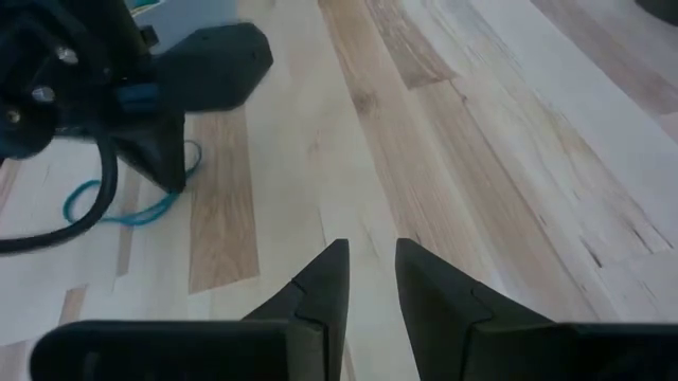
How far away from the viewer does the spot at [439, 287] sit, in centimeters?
It's 7.2 centimeters away.
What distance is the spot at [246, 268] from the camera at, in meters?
It's 0.212 meters away.
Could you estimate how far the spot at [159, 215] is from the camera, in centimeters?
24.6 centimeters or so.
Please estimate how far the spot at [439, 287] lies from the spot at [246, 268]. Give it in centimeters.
About 16.3 centimeters apart.
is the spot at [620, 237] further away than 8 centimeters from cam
Yes
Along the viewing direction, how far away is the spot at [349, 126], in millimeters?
It's 258 millimeters away.
